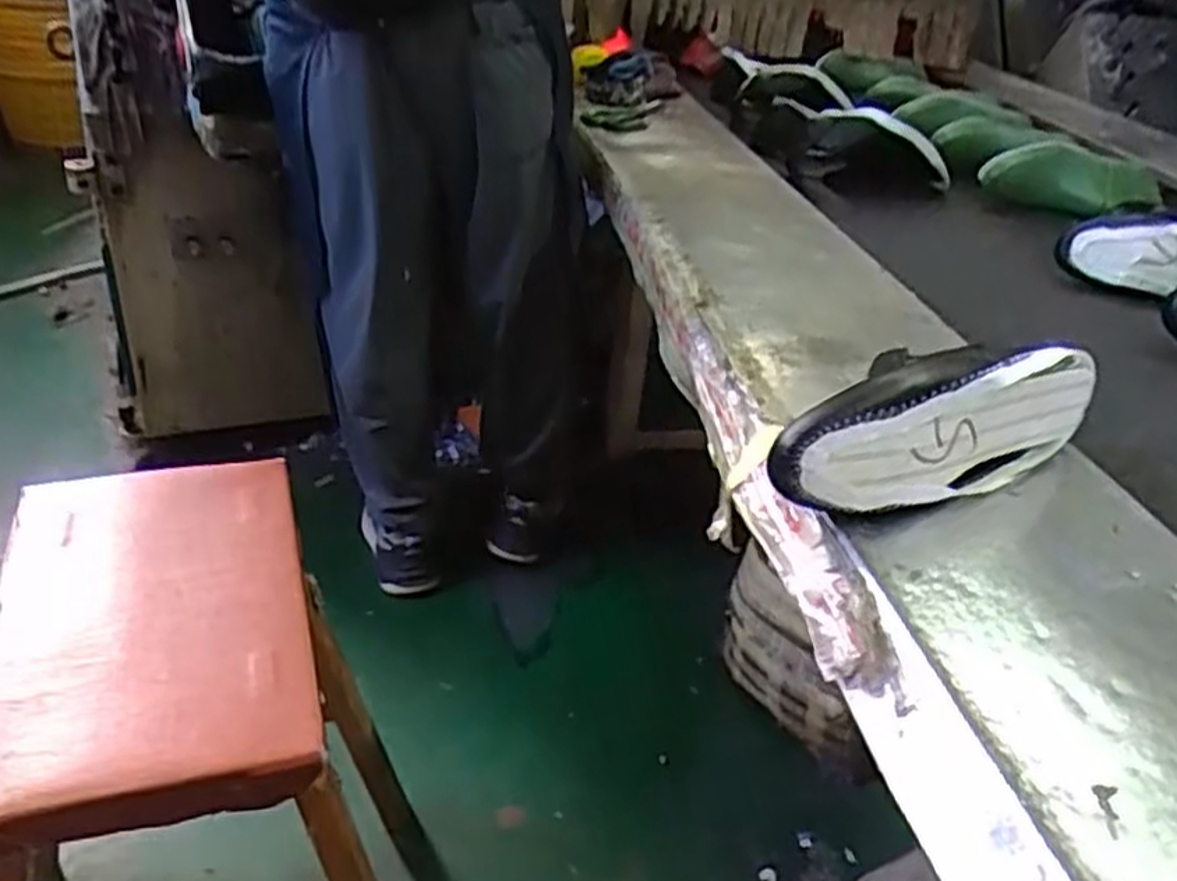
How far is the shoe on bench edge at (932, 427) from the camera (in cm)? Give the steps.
Edge pixels: (775, 440), (1083, 421)
Physical size ~ 20.3 cm
Size in pixels = sqrt((1083 - 775)**2 + (440 - 421)**2) = 309 px
Focal length ~ 940 px
Distance = focal length * physical size / size in pixels = 940 * 20.3 / 309 = 61.8 cm
